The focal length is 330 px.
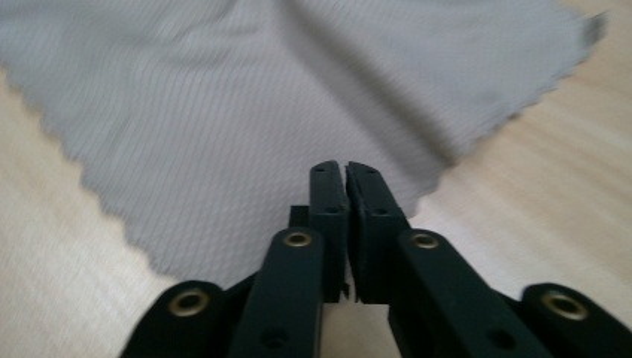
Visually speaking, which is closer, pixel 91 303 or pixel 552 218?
pixel 91 303

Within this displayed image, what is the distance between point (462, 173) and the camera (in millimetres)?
126

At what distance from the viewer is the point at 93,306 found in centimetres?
9.9

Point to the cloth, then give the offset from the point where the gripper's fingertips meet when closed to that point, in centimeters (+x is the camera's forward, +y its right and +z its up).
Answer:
(224, 112), offset (1.7, -4.5, 3.3)

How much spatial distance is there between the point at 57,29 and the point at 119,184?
0.307 ft

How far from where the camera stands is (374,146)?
12.9 centimetres

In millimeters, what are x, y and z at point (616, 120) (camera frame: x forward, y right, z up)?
(143, 133, 26)

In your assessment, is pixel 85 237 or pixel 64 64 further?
pixel 64 64

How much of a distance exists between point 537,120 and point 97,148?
0.177 metres

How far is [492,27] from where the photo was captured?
162 millimetres

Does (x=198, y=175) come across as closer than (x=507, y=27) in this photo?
Yes

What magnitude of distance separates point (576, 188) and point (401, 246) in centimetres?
10.4

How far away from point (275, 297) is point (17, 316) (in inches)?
3.74

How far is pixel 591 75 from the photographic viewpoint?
0.500 ft

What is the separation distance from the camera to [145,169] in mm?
101

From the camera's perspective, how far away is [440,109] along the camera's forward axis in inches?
5.44

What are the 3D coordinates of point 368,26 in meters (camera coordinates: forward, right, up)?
(0.153, 0.025, 0.072)

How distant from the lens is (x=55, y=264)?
10.3 cm
